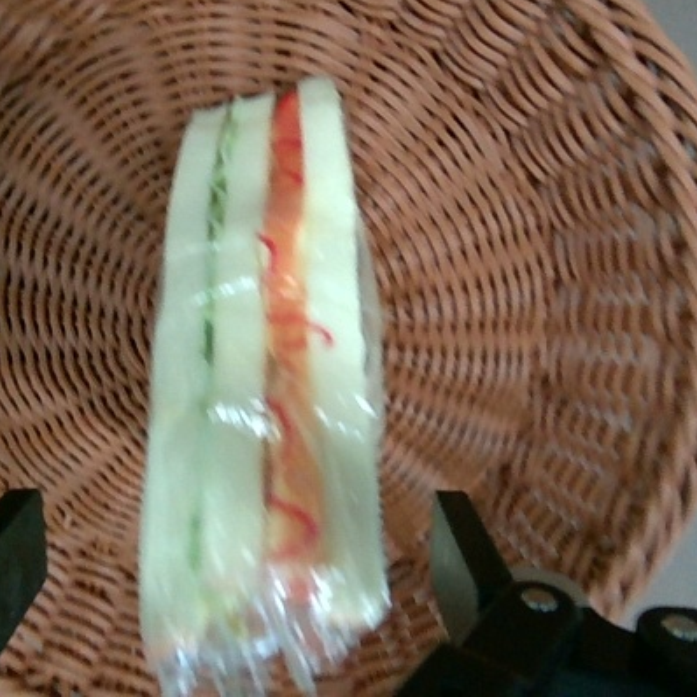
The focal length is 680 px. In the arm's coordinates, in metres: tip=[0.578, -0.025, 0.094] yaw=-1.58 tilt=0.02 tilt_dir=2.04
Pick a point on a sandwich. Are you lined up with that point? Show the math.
Sandwich: pixel (263, 401)
Where the gripper would land: (243, 503)
Error right in the image ≈ 0.006 m
Error up in the image ≈ 0.031 m
Image right, in the arm's axes = (cos(yaw), sin(yaw)) = (cos(-1.58), sin(-1.58)) = (-0.009, -1.000)
Image up, in the arm's axes = (-sin(yaw), cos(yaw)) = (1.000, -0.009)
Move = error right × image right + error up × image up = 0.006 × (-0.009, -1.000) + 0.031 × (1.000, -0.009) = (0.031, -0.006) m
Target = tip + move = (0.578, -0.025) + (0.031, -0.006) = (0.609, -0.031) m
Distance to move = √(0.031² + (-0.006)²) = 0.032 m
Lined up (within 0.02 m)? 0.032 ≥ 0.02, so no
